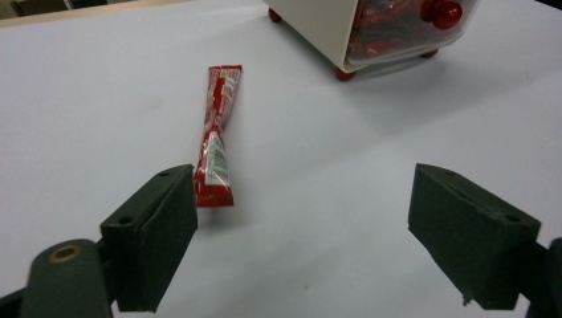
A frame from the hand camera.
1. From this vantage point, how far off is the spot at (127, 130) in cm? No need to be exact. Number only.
19
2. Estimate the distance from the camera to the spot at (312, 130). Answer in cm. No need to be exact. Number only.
19
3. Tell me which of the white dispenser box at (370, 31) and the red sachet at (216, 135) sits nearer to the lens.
red sachet
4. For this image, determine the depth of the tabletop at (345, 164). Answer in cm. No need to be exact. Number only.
18
